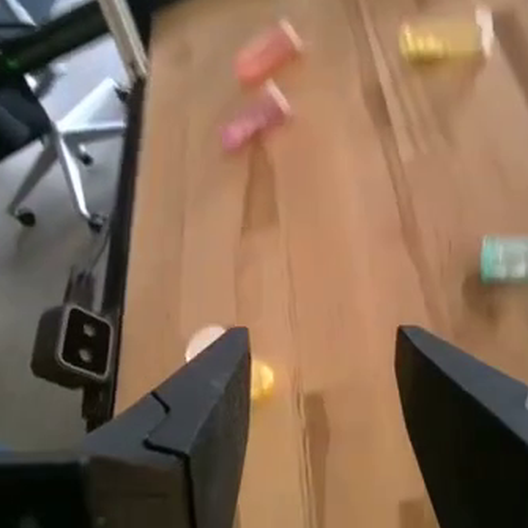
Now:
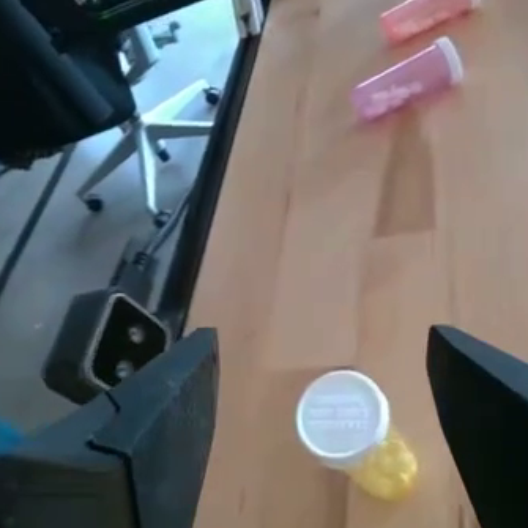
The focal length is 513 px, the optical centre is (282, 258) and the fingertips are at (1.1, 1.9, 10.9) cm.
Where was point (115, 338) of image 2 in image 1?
[76, 336]
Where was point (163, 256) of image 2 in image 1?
[99, 271]
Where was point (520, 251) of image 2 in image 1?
[329, 235]
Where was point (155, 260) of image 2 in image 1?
[93, 279]
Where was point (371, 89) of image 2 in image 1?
[230, 126]
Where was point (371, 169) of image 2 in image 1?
[236, 187]
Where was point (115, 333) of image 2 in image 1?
[75, 332]
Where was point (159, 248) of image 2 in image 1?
[96, 265]
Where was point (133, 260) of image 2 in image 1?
[76, 281]
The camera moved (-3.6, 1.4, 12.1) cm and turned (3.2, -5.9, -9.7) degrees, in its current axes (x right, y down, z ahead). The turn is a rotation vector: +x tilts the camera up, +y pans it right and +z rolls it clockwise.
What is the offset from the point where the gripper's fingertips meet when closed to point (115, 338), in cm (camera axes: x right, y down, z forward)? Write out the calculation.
Match in image 1: (76, 336)
Lens distortion: small
Corrected for the turn = (76, 336) rotated by (-3.2, 5.9, 9.7) degrees = (121, 331)
Shift in y = 331 − 338 = -7 px, too small to triangulate
Estimated depth ≈ 22.3 cm
Right of the camera = (x − centre x) × depth / focal length = (115 − 282) × 22.3 / 513 = -7.3 cm
Down from the camera = (y − centre y) × depth / focal length = (338 − 258) × 22.3 / 513 = 3.5 cm
Offset = (right, down, depth) − fingertips = (-7.3, 3.5, 22.3) − (1.1, 1.9, 10.9) = (-8.4, 1.6, 11.4) cm
Between the fingers? no
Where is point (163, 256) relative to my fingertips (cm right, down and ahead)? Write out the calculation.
Match in image 1: (99, 271)
Lens distortion: small
Corrected for the turn = (99, 271) rotated by (-3.2, 5.9, 9.7) degrees = (154, 273)
Shift in y = 273 − 256 = 17 px
Pixels from centre = 273 − 258 = 15 px
Depth = (focal length × move down − pixels from centre × move ahead) / shift = (513 × 1.4 − 15 × 12.1) / 17 = (718.2 − 181.5) / 17 = 536.7 / 17 = 31.6 cm
Right of the camera = (x − centre x) × depth / focal length = (163 − 282) × 31.6 / 513 = -7.3 cm
Down from the camera = (y − centre y) × depth / focal length = (256 − 258) × 31.6 / 513 = -0.1 cm
Offset = (right, down, depth) − fingertips = (-7.3, -0.1, 31.6) − (1.1, 1.9, 10.9) = (-8.4, -2.0, 20.7) cm
Between the fingers? no
